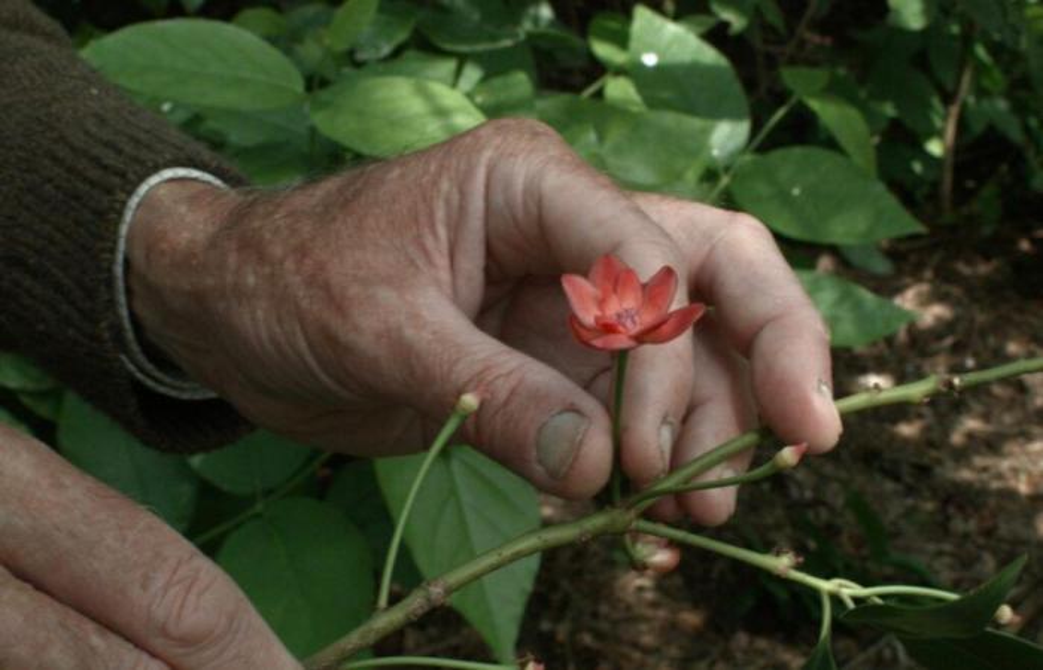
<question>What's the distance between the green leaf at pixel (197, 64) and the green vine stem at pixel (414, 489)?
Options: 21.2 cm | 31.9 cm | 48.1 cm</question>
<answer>21.2 cm</answer>
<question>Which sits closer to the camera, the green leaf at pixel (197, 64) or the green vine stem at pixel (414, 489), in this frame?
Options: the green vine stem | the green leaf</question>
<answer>the green vine stem</answer>
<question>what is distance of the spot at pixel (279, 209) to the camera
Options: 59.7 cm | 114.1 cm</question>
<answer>59.7 cm</answer>
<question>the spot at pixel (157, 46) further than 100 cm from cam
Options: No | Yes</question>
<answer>No</answer>
